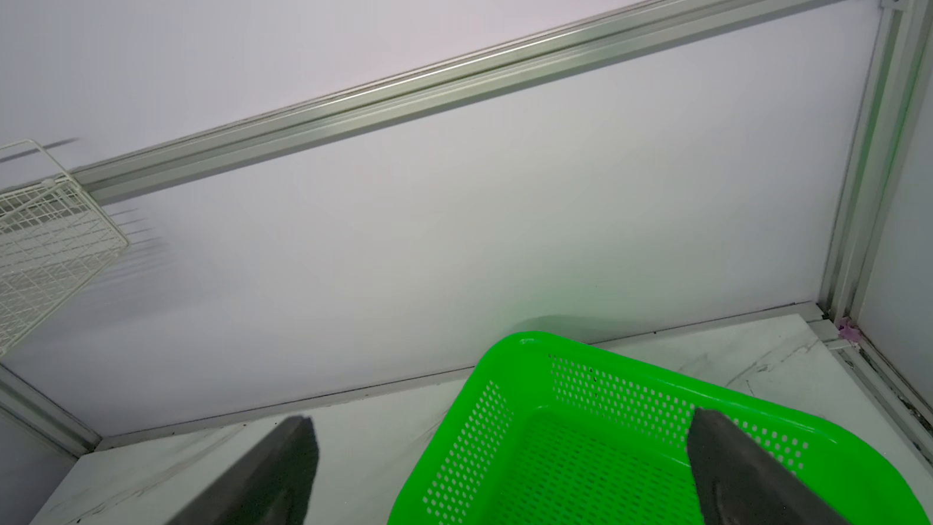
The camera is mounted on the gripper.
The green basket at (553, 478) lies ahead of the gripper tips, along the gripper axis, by 0.200 m.
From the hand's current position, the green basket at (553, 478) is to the right.
